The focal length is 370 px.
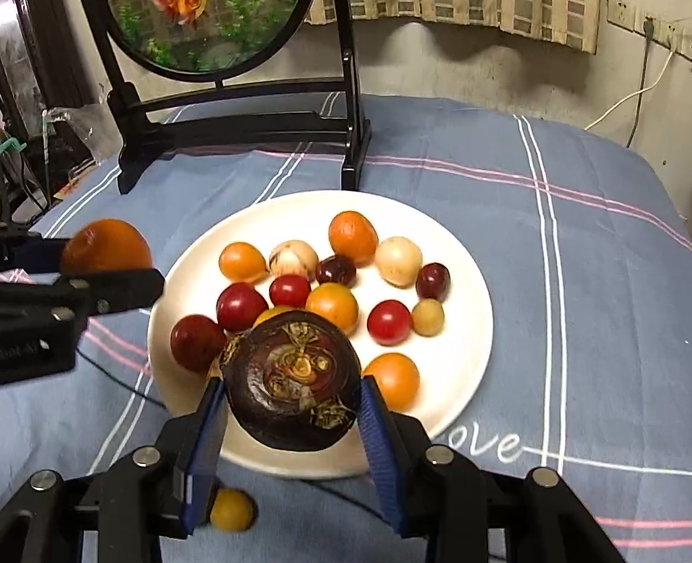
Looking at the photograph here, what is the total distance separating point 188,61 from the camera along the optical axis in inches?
14.78

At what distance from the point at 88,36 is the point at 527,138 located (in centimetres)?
161.7

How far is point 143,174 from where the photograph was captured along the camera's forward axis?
0.476 meters

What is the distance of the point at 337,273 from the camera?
28.2cm

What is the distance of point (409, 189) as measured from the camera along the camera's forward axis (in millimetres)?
382

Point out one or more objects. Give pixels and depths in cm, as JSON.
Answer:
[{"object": "small yellow fruit", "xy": [231, 510], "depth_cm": 17.5}]

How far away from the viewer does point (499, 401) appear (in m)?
0.225

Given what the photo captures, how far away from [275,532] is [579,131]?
0.621m

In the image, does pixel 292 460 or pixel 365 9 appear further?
pixel 365 9

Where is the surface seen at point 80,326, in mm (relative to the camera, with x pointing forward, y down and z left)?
(98, 15, 87)

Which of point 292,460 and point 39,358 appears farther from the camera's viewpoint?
point 292,460

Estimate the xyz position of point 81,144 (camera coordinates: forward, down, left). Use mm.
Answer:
(1121, -573, 1044)

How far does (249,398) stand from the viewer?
0.101 metres

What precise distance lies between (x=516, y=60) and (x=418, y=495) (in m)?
1.055

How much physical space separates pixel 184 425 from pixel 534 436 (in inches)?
8.55

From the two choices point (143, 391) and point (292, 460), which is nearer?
point (292, 460)

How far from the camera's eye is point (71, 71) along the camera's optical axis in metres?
1.022

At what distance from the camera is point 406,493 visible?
0.067m
